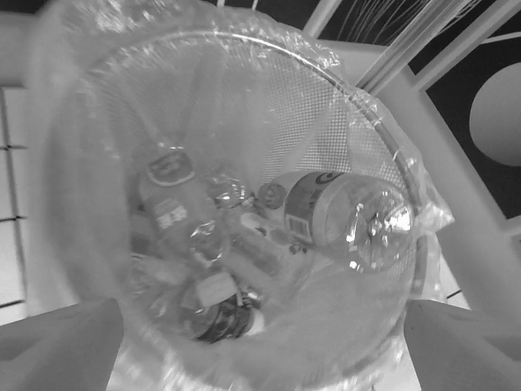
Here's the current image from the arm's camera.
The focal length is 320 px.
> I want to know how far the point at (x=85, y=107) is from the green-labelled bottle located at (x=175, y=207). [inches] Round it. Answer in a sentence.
Going straight from the point at (x=85, y=107) to the green-labelled bottle located at (x=175, y=207) covers 5 inches.
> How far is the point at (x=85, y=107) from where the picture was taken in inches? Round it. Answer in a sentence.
From the lens, the point at (x=85, y=107) is about 7 inches away.
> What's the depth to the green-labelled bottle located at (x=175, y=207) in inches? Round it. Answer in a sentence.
The depth at the green-labelled bottle located at (x=175, y=207) is 11 inches.
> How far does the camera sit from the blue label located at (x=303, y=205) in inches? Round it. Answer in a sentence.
As far as I can tell, the blue label located at (x=303, y=205) is 10 inches from the camera.
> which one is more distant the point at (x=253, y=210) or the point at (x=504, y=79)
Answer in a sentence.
Between the point at (x=253, y=210) and the point at (x=504, y=79), the one lying at greater depth is the point at (x=504, y=79).
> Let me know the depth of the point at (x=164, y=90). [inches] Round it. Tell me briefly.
The depth of the point at (x=164, y=90) is 10 inches.
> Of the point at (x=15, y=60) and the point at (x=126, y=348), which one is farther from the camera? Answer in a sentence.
Between the point at (x=126, y=348) and the point at (x=15, y=60), the more distant from the lens is the point at (x=15, y=60).
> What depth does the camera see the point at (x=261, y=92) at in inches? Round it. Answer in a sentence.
The point at (x=261, y=92) appears at a camera distance of 12 inches.
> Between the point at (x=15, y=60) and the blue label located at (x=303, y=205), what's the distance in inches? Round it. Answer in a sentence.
The direct distance between the point at (x=15, y=60) and the blue label located at (x=303, y=205) works out to 17 inches.
